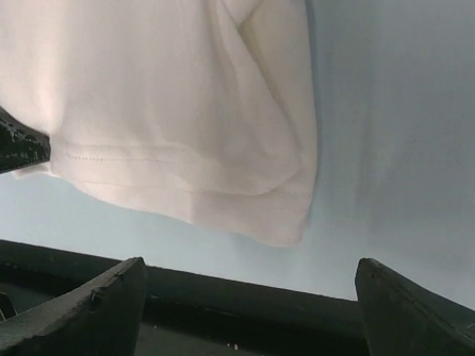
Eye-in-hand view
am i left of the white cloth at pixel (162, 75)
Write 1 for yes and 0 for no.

0

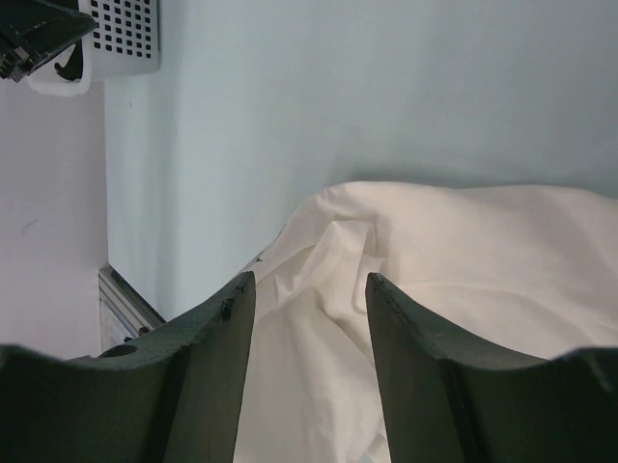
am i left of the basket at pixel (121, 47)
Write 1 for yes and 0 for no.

0

